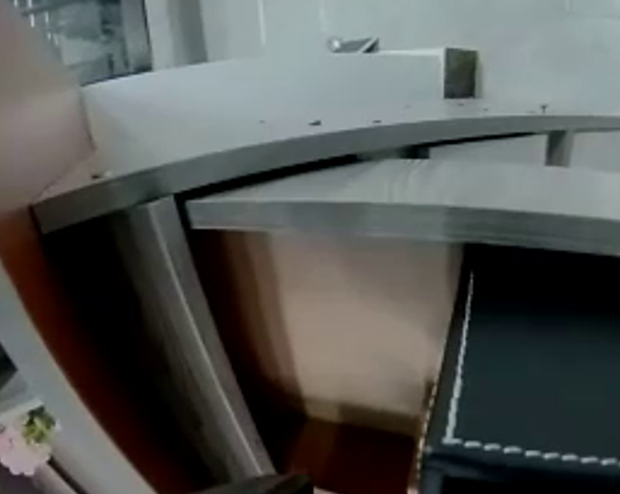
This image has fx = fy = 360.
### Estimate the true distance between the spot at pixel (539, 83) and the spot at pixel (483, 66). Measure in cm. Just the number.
13.7

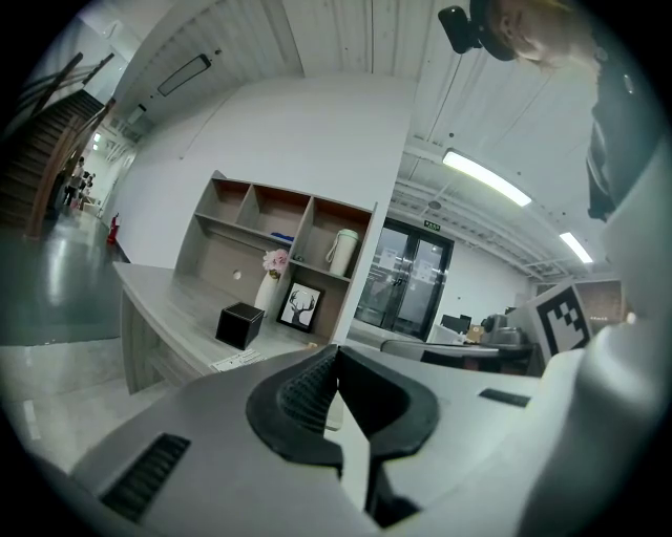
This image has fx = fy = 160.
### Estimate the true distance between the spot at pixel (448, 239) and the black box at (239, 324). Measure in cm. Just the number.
411.8

